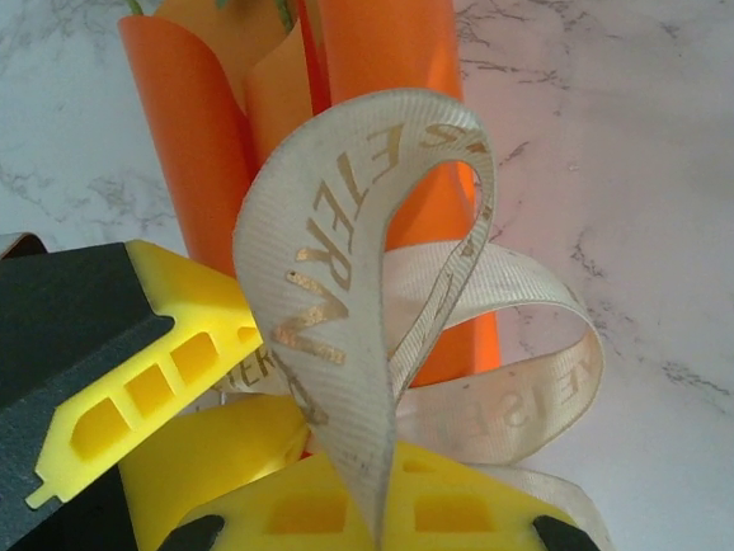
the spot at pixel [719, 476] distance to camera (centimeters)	16
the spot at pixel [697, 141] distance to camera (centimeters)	17
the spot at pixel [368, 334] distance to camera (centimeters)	7
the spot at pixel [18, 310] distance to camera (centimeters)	10
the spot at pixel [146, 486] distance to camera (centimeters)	14
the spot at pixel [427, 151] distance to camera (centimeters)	9
